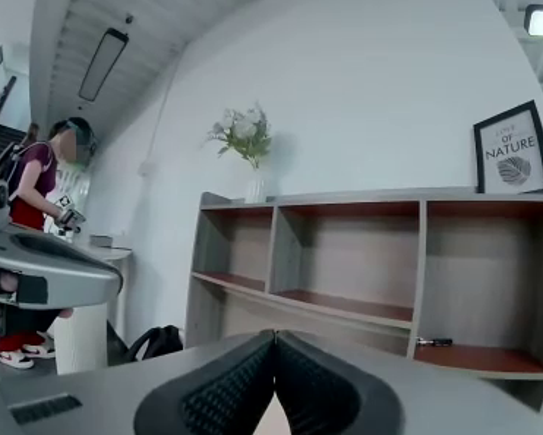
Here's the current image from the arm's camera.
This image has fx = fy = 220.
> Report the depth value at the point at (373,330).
457 mm
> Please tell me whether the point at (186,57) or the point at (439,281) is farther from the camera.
The point at (186,57)
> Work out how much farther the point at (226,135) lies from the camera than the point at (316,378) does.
578 mm
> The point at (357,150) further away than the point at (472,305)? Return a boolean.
True
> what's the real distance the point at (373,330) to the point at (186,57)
2277 mm
